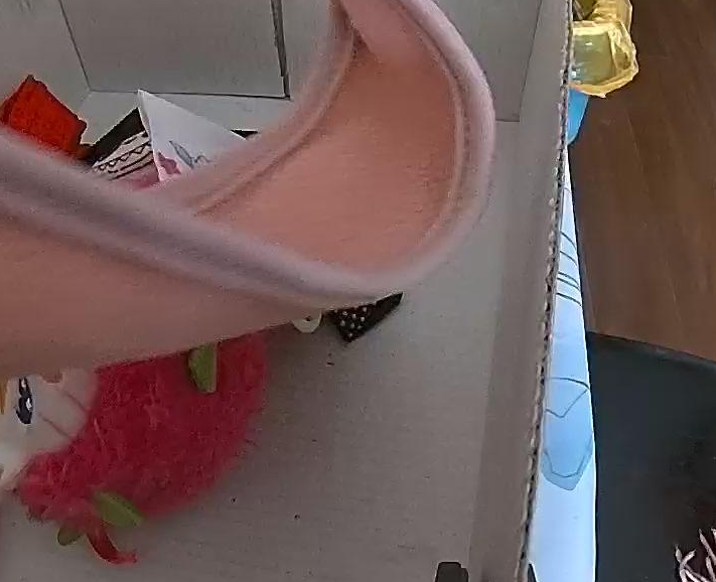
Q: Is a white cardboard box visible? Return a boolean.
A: True
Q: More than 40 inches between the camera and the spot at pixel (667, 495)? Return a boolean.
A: False
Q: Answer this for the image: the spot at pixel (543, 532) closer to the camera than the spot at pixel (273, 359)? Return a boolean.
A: True
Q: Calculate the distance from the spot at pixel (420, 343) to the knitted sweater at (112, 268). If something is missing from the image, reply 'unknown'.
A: unknown
